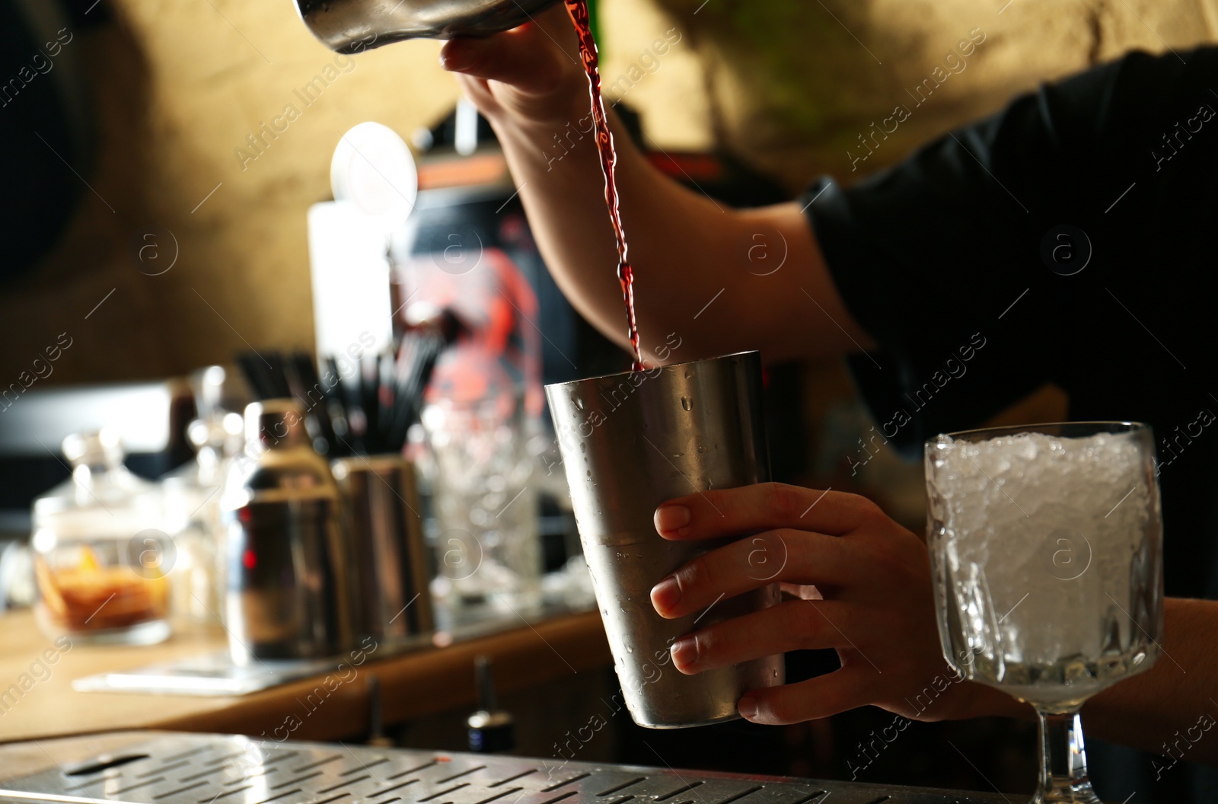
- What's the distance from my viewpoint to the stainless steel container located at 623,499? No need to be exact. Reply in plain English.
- The stainless steel container located at 623,499 sits about 87 centimeters away.
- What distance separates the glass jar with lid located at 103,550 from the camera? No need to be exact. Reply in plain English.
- The glass jar with lid located at 103,550 sits about 140 centimeters away.
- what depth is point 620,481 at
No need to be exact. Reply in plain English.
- Its depth is about 87 centimeters.
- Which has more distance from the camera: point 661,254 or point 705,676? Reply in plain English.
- Point 661,254 is the farther one.
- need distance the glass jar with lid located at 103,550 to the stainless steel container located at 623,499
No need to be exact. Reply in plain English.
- Just about 66 centimeters.
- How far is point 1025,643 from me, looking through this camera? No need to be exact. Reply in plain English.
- Approximately 80 centimeters.
